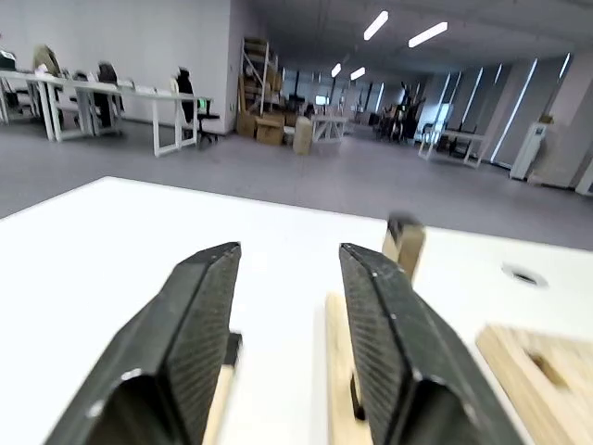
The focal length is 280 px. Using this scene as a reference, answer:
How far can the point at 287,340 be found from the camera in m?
0.23

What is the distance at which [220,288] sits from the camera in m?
0.08

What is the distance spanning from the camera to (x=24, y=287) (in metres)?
0.24

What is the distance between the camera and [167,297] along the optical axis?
0.06 metres

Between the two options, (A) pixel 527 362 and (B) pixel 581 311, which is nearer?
(A) pixel 527 362

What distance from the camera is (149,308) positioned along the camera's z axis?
6.1 centimetres

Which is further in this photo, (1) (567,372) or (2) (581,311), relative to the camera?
(2) (581,311)

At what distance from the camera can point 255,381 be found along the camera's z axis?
19.6 centimetres

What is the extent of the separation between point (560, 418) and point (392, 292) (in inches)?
8.42

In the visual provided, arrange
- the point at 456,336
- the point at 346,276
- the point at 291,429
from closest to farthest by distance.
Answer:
the point at 456,336, the point at 346,276, the point at 291,429

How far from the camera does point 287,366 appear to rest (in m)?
0.21

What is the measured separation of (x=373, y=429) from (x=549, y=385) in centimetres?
22.4

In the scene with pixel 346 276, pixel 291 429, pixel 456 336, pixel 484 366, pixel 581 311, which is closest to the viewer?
pixel 456 336

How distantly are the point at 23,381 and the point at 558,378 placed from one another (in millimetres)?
372

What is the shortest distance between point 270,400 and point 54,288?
8.46 inches

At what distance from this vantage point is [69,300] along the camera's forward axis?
23.8 centimetres

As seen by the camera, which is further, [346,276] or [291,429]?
[291,429]

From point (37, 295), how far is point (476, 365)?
314mm

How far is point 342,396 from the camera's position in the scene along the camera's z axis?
191 mm

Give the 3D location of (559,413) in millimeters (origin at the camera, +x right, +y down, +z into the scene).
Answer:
(173, 116, 181)

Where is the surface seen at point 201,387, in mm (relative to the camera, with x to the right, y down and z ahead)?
(-21, 34, 63)

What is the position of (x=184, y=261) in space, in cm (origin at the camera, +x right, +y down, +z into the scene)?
(-3.0, 0.7, 7.6)
